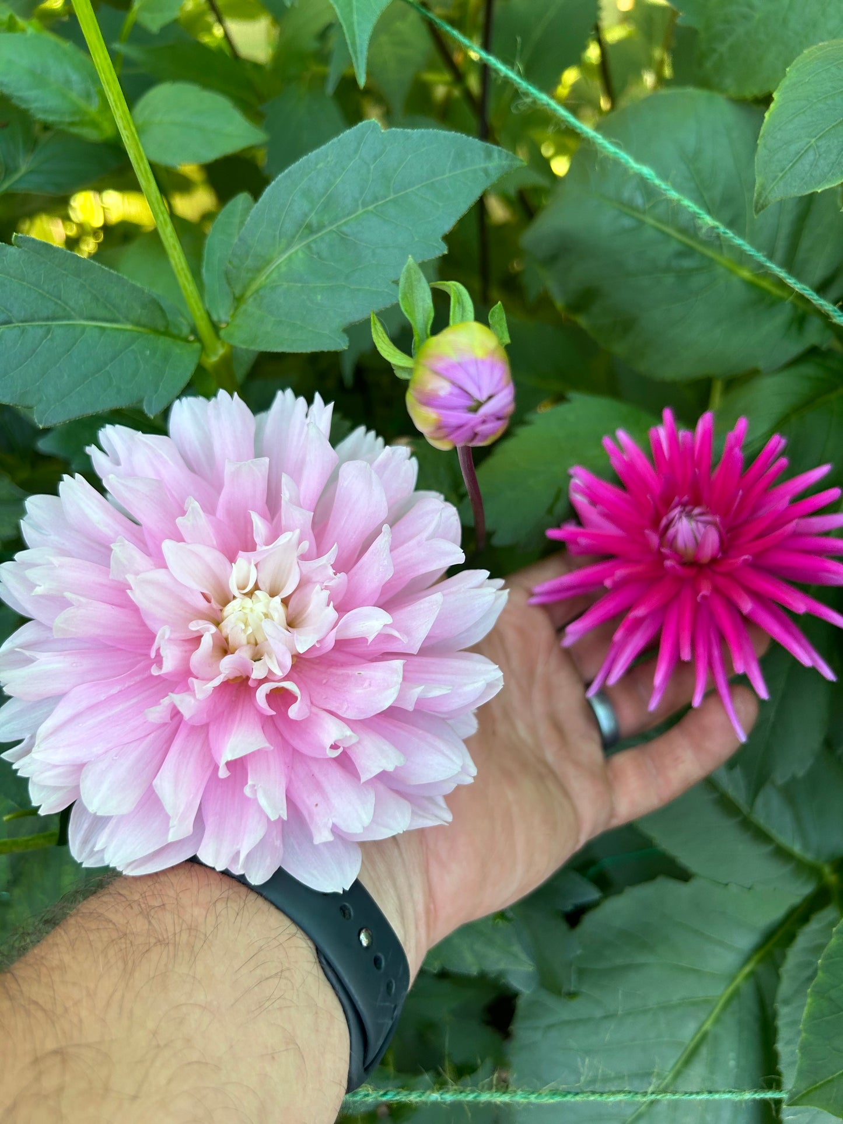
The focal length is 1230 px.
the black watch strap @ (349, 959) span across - 24 millimetres
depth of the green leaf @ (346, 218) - 367 millimetres
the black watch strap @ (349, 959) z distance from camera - 376 millimetres
